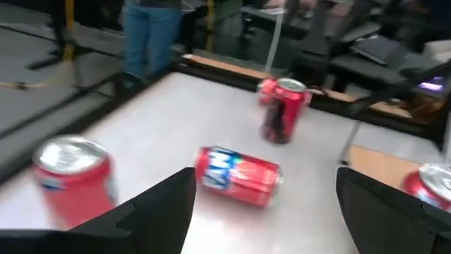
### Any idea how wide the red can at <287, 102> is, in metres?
0.060 m.

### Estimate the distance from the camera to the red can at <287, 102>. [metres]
0.471 m.

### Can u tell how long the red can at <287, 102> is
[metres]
0.127 m.

